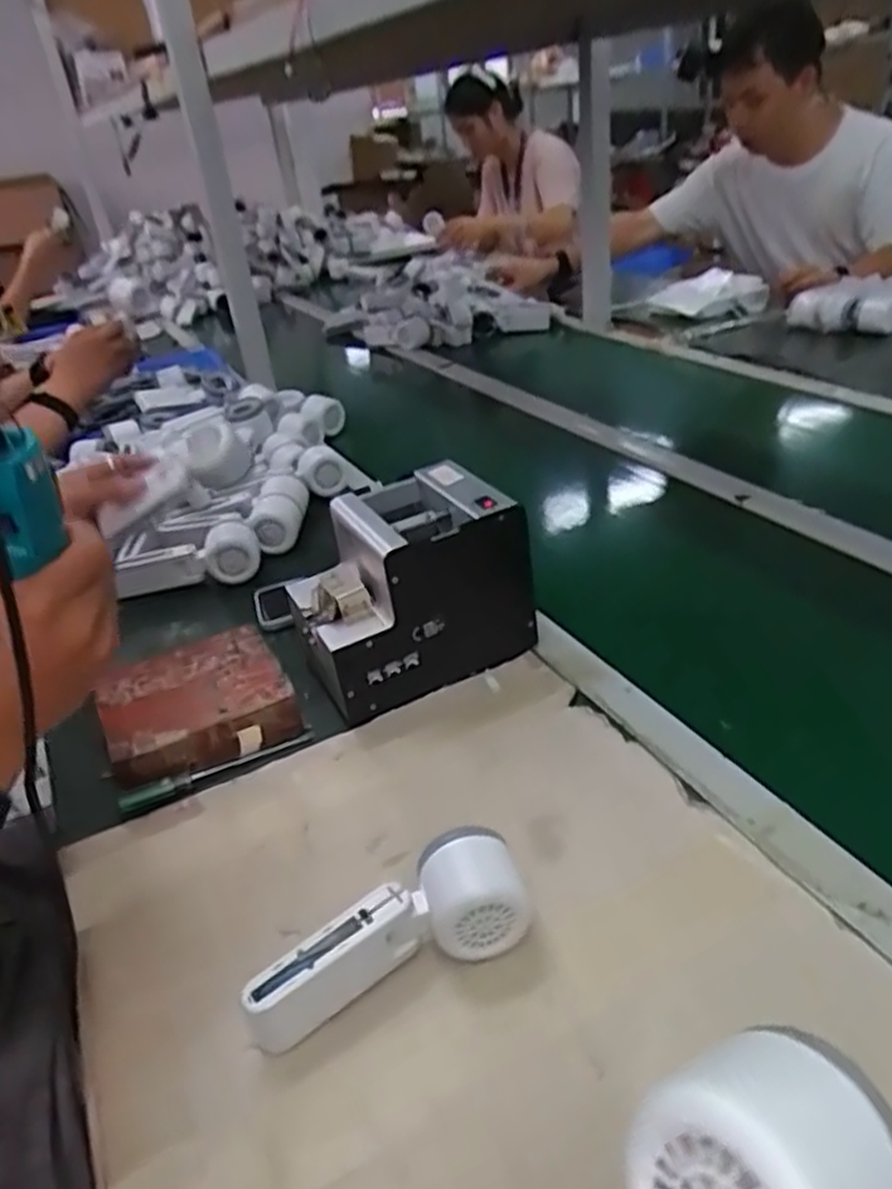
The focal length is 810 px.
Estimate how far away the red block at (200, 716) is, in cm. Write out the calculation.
Opposite edges: (105, 742), (289, 679)
True size ≈ 16.4 cm
Size in pixels = √((289 − 105)² + (742 − 679)²) = 194 px
Depth = focal length × true size ÷ size in pixels = 810 × 16.4 ÷ 194 = 68.5 cm
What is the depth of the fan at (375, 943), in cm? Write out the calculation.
Opposite edges: (240, 999), (520, 873)
True size ≈ 17.7 cm
Size in pixels = √((520 − 240)² + (999 − 873)²) = 307 px
Depth = focal length × true size ÷ size in pixels = 810 × 17.7 ÷ 307 = 46.7 cm
